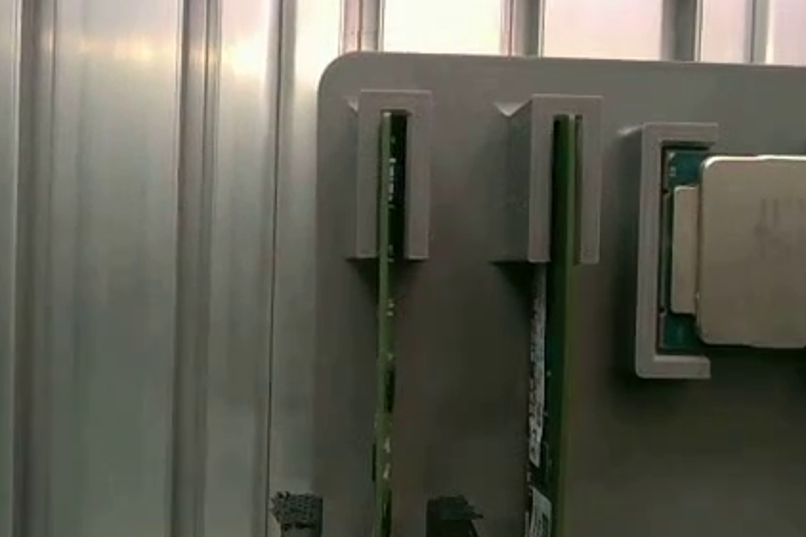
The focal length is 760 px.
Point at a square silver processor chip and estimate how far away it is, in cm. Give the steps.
Location: (780, 218)
Endpoints: (781, 157), (781, 346)
Span in the image = 346 - 157 = 189 px
Physical span: about 4.3 cm
Depth = focal length * physical span / span in the image = 760 * 4.3 / 189 = 17.3 cm
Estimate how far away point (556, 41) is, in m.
0.186
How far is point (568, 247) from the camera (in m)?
0.155
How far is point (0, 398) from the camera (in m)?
0.185
